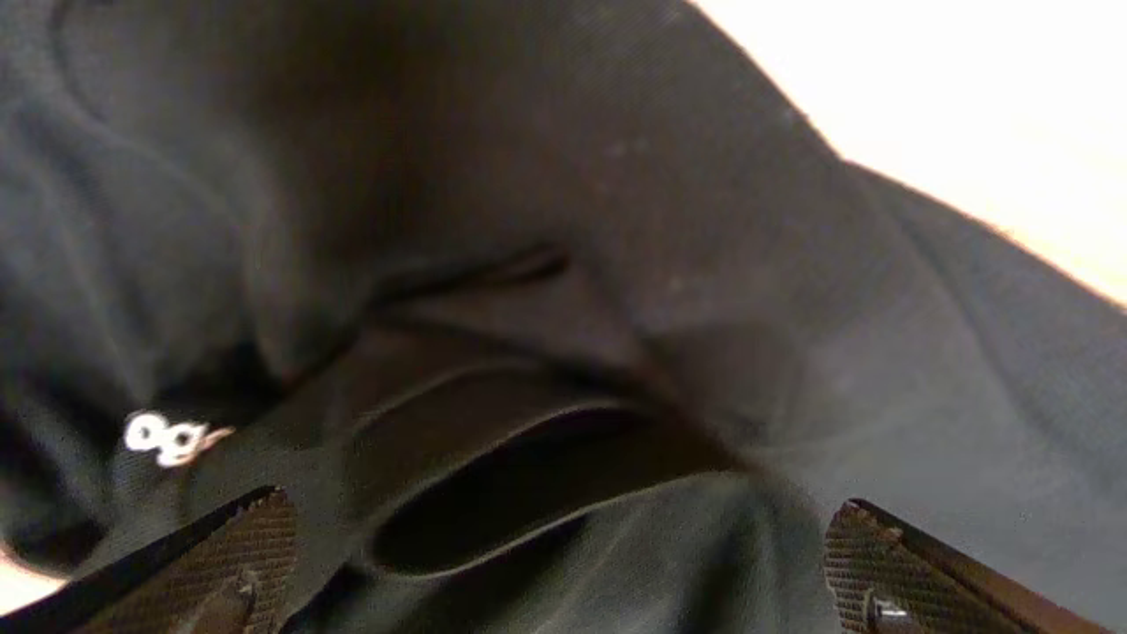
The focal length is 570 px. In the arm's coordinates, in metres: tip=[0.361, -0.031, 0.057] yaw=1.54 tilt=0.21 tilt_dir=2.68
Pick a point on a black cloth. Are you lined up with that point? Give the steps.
Black cloth: pixel (284, 157)
Spot straight below the gripper: (545, 413)
Gap right in the picture: about -0.058 m
Gap up in the picture: about 0.057 m
Picture right, in the arm's axes = (cos(yaw), sin(yaw)) = (cos(1.54), sin(1.54)) = (0.031, 1.000)
Picture up, in the arm's axes = (-sin(yaw), cos(yaw)) = (-1.000, 0.031)
Move = gap right * picture right + gap up * picture up = -0.058 * (0.031, 1.000) + 0.057 * (-1.000, 0.031) = (-0.059, -0.056) m
Goal = tip + move = (0.361, -0.031) + (-0.059, -0.056) = (0.302, -0.087) m
Length of the move = sqrt((-0.059)^2 + (-0.056)^2) = 0.081 m
Lined up (within 0.02 m)? 0.081 >= 0.02, so no
